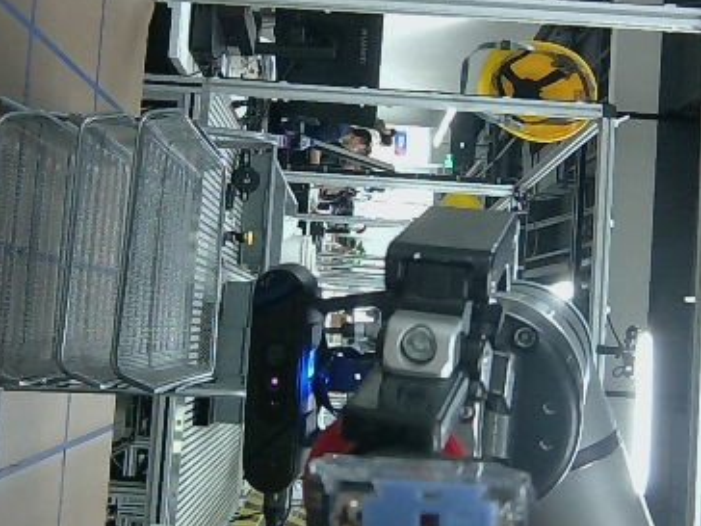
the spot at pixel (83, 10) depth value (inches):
44.1
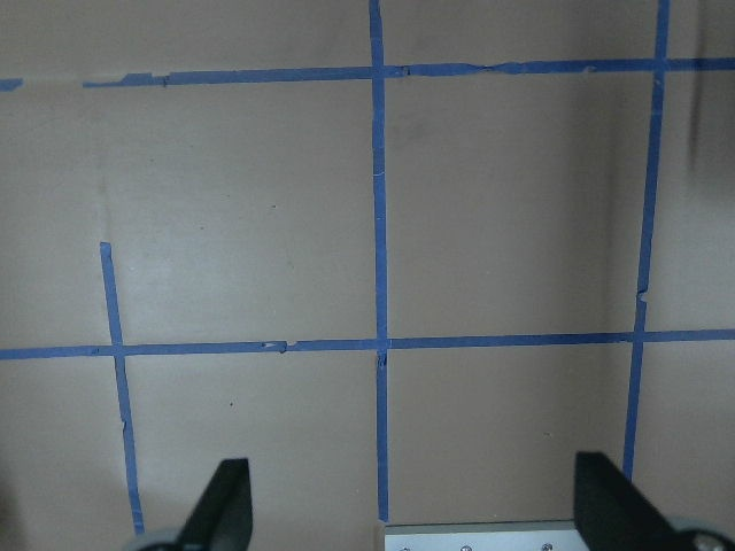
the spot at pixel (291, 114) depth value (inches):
18.0
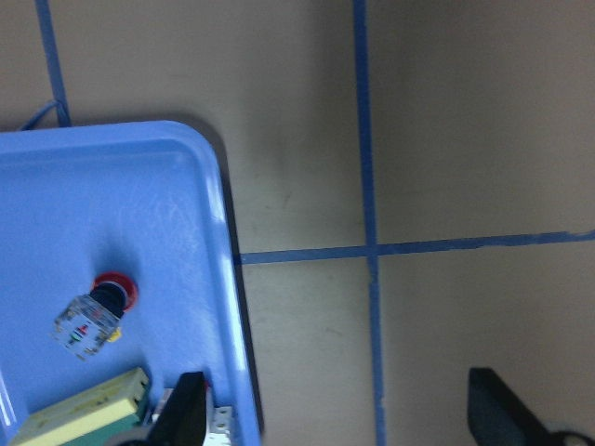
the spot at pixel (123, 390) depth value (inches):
13.6
